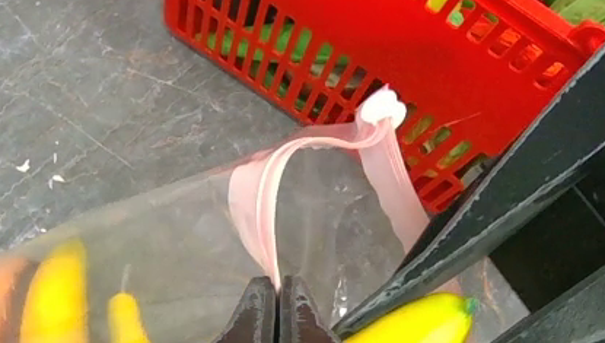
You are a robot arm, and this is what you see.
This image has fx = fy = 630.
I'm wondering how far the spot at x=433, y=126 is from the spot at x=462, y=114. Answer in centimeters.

2.8

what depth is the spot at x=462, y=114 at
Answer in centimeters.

43.5

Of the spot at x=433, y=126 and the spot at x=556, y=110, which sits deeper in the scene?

spot at x=433, y=126

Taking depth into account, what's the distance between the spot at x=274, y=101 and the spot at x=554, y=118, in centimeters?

37.6

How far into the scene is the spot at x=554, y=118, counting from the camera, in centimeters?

18.0

